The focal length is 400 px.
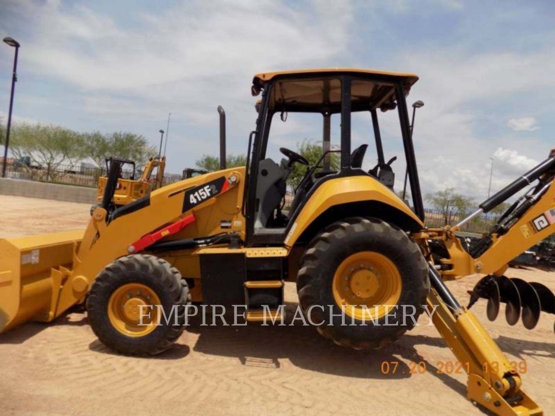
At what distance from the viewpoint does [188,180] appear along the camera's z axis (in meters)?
4.27

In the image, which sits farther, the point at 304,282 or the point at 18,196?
the point at 18,196

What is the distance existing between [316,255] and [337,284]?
1.15 ft

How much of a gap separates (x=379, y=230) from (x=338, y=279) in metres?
0.57

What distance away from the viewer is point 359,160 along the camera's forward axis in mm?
4219

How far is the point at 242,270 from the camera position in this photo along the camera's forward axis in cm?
376

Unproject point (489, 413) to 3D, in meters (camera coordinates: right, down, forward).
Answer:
(1.62, 1.57, 3.07)

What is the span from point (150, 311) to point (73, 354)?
0.76 metres

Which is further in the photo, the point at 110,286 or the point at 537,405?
the point at 110,286

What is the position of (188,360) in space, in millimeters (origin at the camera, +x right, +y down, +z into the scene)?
(-828, 1421, 3750)

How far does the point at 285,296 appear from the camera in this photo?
21.2ft

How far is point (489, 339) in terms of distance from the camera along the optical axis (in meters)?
3.39

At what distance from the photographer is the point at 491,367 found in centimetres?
316

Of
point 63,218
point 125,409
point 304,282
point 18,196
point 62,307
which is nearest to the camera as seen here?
point 125,409

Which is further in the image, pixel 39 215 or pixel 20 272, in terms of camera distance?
pixel 39 215

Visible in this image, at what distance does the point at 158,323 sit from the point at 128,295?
1.37 feet

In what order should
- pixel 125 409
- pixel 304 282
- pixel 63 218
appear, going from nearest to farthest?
1. pixel 125 409
2. pixel 304 282
3. pixel 63 218

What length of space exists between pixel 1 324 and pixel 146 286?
1.39 metres

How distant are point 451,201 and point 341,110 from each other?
24135mm

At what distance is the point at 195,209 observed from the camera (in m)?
4.18

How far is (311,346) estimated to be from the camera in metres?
4.26

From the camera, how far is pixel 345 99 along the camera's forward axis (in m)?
3.88

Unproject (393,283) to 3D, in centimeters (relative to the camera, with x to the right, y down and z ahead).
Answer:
(104, 68, 361)
